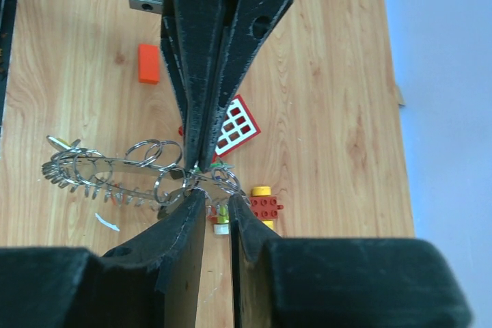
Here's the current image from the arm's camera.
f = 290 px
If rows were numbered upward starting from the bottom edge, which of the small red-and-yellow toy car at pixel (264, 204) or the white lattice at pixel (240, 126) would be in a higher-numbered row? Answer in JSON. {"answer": "the white lattice"}
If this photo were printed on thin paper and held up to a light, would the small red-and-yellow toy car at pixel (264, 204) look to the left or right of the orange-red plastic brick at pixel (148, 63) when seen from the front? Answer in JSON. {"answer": "right"}
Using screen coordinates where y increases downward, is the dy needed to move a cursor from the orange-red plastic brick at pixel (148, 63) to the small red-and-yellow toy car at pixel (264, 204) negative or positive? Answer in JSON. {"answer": "positive"}
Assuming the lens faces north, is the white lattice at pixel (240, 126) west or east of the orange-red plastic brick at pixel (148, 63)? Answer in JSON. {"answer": "east"}
